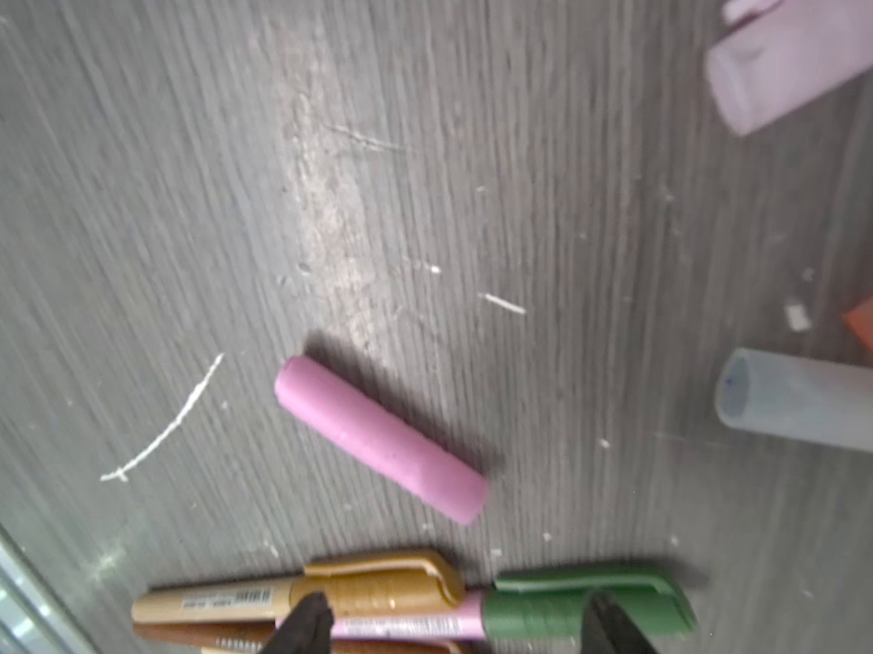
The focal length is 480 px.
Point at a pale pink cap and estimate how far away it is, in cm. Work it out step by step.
Location: (316, 395)
Edge pixels: (280, 372), (482, 510)
Size in pixels = √((482 − 280)² + (510 − 372)²) = 245 px
True size ≈ 6.0 cm
Depth = focal length × true size ÷ size in pixels = 480 × 6.0 ÷ 245 = 11.8 cm
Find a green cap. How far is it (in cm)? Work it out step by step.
Location: (535, 603)
Edge pixels: (482, 604), (686, 598)
Size in pixels = √((686 − 482)² + (604 − 598)²) = 204 px
True size ≈ 5.7 cm
Depth = focal length × true size ÷ size in pixels = 480 × 5.7 ÷ 204 = 13.4 cm
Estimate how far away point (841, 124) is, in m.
0.077
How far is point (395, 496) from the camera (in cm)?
14.2
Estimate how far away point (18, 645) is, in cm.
24.0
